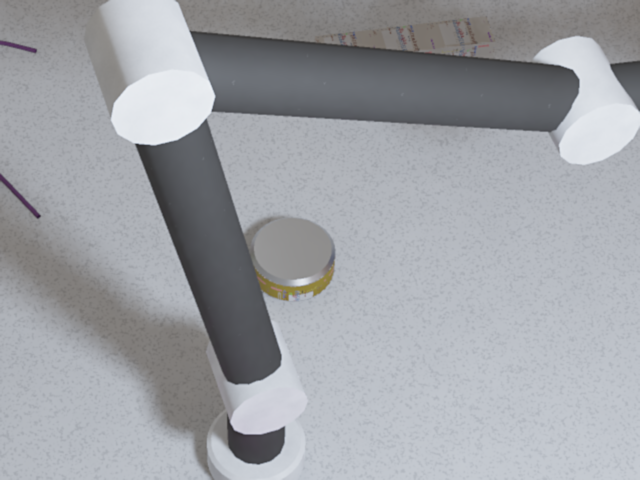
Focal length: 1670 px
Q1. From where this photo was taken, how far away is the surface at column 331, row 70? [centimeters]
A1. around 115 cm

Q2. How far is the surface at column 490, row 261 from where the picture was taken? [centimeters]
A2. around 169 cm

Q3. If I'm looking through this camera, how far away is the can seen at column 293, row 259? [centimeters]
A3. around 164 cm

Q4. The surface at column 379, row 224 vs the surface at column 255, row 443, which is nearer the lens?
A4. the surface at column 255, row 443

